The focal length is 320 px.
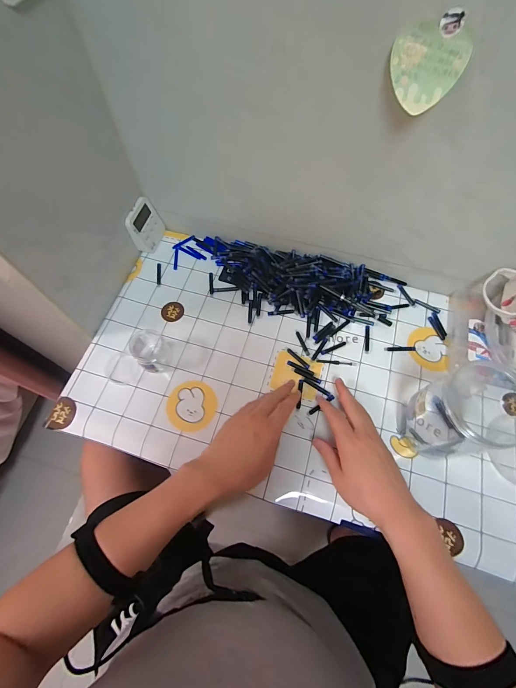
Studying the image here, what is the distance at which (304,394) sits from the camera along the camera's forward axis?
1.682 ft

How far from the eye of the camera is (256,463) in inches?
15.17

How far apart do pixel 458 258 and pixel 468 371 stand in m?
0.198

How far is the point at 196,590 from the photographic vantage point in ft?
1.489

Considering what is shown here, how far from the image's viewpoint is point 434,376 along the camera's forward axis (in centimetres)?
52.0

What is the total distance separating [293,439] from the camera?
48.1cm

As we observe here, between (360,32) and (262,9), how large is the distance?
10.7 cm

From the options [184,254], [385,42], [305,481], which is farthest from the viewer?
[184,254]

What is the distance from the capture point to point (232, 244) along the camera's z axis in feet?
2.049

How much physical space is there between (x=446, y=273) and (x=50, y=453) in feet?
4.633

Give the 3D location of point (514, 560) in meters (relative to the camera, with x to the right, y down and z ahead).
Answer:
(0.343, 0.290, 0.429)

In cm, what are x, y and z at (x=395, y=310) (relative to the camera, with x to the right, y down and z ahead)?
(24.7, -6.0, 57.5)

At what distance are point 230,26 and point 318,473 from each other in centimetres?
56.5

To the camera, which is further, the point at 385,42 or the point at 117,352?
the point at 117,352

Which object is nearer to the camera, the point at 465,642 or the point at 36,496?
the point at 465,642

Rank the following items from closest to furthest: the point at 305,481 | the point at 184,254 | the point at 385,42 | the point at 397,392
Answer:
the point at 385,42 < the point at 305,481 < the point at 397,392 < the point at 184,254

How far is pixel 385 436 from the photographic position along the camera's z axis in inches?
19.22

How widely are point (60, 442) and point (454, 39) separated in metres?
1.503

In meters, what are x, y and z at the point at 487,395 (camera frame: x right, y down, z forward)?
(0.371, 0.083, 0.519)

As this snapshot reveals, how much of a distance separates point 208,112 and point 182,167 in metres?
0.106

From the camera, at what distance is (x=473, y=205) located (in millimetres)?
443

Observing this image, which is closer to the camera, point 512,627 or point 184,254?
point 184,254

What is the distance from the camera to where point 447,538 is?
1.426 feet
